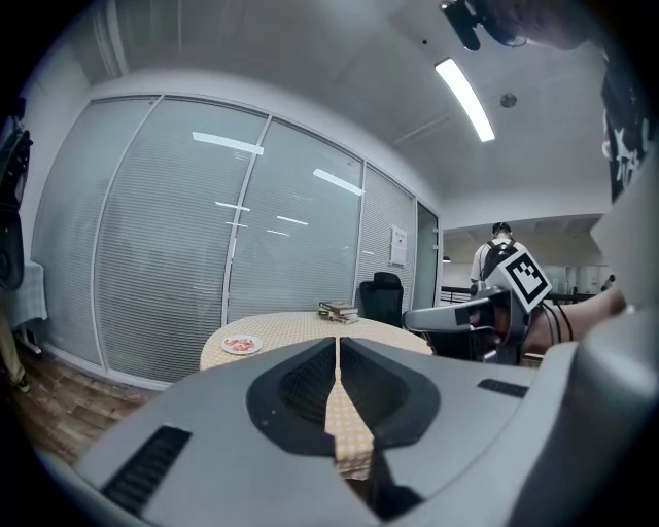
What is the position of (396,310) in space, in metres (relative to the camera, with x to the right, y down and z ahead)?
(0.678, 0.500, 1.524)

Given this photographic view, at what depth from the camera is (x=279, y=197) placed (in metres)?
1.139

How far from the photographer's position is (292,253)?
1200 mm

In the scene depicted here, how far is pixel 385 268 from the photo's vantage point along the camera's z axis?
69.30 inches

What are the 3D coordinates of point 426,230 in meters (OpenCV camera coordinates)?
(1.746, -0.604, 2.587)

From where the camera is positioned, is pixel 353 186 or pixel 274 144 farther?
pixel 353 186

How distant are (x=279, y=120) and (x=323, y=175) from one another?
679 millimetres

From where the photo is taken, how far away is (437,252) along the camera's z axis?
103.73 inches

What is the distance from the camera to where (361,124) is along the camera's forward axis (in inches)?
63.30

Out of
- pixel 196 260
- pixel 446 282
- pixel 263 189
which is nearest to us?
pixel 196 260

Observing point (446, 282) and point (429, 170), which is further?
point (446, 282)

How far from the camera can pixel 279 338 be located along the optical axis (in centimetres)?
62.5

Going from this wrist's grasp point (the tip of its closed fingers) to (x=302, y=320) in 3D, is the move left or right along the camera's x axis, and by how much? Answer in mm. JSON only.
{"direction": "left", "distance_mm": 191}

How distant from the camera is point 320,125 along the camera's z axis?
1309mm

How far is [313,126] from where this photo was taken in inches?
49.96

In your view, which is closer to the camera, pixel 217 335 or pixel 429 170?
pixel 217 335

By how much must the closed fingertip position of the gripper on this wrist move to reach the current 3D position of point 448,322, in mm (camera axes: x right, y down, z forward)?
(121, 13, 33)

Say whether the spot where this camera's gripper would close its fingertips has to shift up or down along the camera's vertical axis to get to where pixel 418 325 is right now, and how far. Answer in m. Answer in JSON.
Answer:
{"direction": "down", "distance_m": 0.020}

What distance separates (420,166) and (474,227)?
1.498 meters

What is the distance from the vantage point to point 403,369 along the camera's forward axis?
6.6 cm

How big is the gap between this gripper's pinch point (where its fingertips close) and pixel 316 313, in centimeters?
105.1

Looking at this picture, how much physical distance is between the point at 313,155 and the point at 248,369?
162.2 centimetres

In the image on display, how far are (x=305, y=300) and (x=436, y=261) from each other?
2.602m

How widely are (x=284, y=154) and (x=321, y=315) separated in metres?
1.320

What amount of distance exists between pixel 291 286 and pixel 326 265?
36.0 centimetres

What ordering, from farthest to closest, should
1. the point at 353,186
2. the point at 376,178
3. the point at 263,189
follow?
the point at 376,178 → the point at 353,186 → the point at 263,189

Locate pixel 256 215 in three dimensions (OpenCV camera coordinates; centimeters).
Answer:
(-55.3, -34.7, 105.6)
